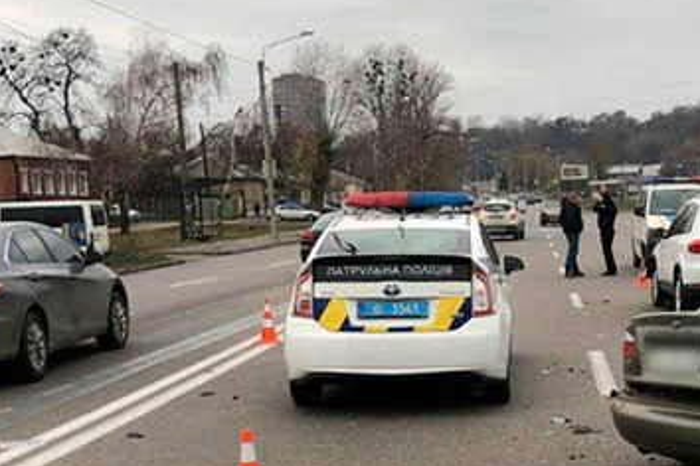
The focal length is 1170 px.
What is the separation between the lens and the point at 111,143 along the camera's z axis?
51.7 meters

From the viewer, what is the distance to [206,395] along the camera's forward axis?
10236 mm

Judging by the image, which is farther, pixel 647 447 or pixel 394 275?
pixel 394 275

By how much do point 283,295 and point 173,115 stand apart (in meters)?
38.6

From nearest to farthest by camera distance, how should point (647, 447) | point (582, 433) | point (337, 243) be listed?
point (647, 447) < point (582, 433) < point (337, 243)

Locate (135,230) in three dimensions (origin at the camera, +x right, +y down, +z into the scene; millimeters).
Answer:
(-12375, -80, 70445)

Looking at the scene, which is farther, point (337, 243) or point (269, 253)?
point (269, 253)

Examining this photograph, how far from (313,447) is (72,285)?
523 cm

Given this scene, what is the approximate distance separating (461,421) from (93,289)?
5.68 meters

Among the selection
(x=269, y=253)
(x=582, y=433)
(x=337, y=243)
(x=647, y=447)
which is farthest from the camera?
(x=269, y=253)

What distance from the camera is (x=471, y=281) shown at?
9.00 metres

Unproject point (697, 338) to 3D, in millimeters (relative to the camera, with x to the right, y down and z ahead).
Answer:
(1901, 576, 6241)

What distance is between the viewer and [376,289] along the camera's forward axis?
29.6 feet

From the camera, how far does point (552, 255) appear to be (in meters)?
31.9

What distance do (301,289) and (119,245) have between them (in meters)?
36.8

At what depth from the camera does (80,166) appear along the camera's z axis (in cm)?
6372

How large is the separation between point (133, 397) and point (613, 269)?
49.2 ft

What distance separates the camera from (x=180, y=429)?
8.71 m

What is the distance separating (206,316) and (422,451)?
34.4ft

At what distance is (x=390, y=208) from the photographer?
14.9 metres

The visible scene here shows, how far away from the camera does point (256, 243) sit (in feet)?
157

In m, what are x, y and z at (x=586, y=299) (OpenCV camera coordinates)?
(3.76, 1.05, 18.33)

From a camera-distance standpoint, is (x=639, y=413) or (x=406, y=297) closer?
(x=639, y=413)
